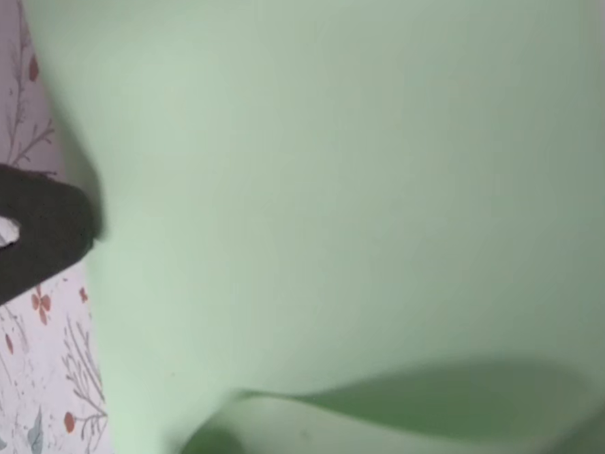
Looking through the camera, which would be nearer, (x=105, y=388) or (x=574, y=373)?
(x=574, y=373)

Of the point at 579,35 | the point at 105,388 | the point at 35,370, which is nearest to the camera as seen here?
the point at 579,35

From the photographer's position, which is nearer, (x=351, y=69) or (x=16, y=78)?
(x=351, y=69)

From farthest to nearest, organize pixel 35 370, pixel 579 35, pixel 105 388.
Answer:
1. pixel 35 370
2. pixel 105 388
3. pixel 579 35

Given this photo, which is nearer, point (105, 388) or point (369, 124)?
point (369, 124)

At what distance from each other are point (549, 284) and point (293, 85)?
0.033 metres

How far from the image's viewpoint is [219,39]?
64 millimetres

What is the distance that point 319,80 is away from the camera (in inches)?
2.30

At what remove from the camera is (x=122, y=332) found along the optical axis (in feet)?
0.324

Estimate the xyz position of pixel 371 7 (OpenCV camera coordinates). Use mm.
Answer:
(6, -22, 55)

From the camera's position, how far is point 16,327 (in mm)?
142

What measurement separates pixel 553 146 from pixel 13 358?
171mm

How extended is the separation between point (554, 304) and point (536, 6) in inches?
1.00

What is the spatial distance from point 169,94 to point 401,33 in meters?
0.036

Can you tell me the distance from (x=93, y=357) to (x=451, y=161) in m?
0.095

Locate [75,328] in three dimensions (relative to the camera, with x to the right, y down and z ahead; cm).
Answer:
(-6.2, 2.6, 11.4)

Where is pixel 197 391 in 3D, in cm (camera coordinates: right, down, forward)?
(-2.0, 2.9, 8.4)

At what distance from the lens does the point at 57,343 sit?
0.122 m

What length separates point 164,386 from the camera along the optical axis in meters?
0.090

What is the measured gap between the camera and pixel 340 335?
6.4cm

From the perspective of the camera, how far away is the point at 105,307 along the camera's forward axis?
10.2 centimetres

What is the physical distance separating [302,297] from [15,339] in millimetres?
131

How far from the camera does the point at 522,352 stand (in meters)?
0.054
